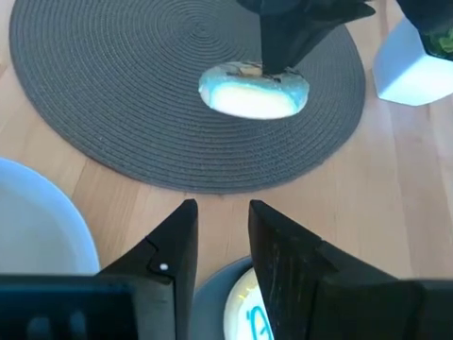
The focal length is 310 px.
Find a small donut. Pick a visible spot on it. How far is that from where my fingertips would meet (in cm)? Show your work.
Where the fingertips would meet: at (219, 222), depth ≈ 10.9 cm
Small donut: at (248, 94), depth ≈ 20.4 cm
Forward = object depth - fingertip depth = 20.4 - 10.9 = 9.5 cm
Right of the fingertips ≈ 2.8 cm
Down from the fingertips ≈ -6.9 cm
Straight-line distance = sqrt(forward^2 + right^2 + down^2) = sqrt(9.5^2 + 2.8^2 + (-6.9)^2) = 12.1 cm
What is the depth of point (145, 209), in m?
0.231
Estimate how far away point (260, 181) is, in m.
0.260
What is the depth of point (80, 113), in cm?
25.5
